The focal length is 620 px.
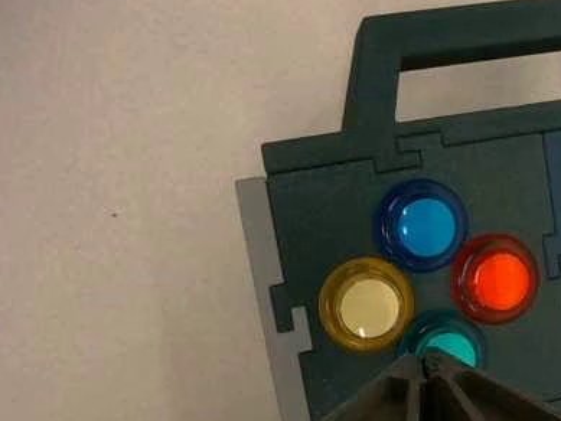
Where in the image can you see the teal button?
[449,342]

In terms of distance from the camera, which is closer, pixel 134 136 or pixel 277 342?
pixel 277 342

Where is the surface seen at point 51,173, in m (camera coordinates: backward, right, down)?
(-0.298, -0.101, -0.015)

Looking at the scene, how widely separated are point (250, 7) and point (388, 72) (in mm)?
109

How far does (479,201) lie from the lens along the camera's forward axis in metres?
0.21

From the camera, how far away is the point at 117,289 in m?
0.30

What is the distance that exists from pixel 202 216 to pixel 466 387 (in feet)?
0.67

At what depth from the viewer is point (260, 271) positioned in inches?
8.34

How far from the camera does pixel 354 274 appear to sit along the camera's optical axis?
0.21 meters

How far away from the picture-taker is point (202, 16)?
0.978 feet

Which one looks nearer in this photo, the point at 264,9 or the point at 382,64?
the point at 382,64

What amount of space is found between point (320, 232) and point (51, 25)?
0.551ft

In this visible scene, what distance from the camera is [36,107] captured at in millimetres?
298

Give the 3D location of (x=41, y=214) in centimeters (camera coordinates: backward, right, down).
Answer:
(-29.8, -10.6, 0.3)

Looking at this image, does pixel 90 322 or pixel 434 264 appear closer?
pixel 434 264

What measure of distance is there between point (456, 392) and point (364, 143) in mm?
122

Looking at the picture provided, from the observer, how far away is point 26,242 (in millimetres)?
298

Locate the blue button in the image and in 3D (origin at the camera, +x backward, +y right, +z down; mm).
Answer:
[423, 225], at (-202, 48, 5)

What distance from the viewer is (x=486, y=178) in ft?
0.69
